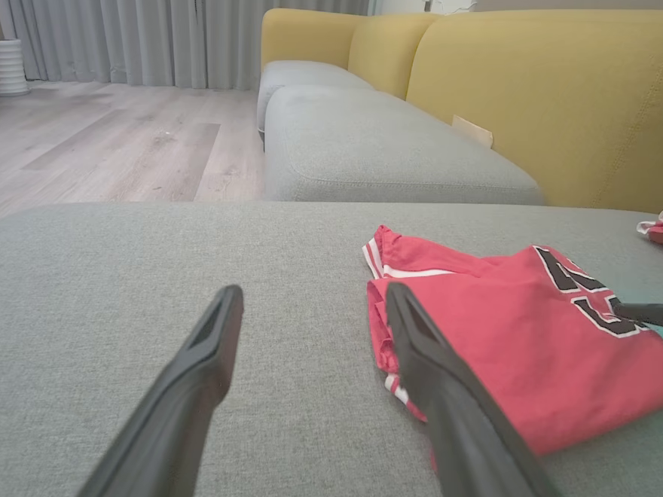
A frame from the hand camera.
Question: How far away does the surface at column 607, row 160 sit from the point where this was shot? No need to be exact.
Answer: about 717 mm

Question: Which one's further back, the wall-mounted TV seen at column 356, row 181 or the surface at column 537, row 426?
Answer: The camera can't see the wall-mounted TV from here.

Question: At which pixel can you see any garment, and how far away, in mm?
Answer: column 485, row 333, 237 mm

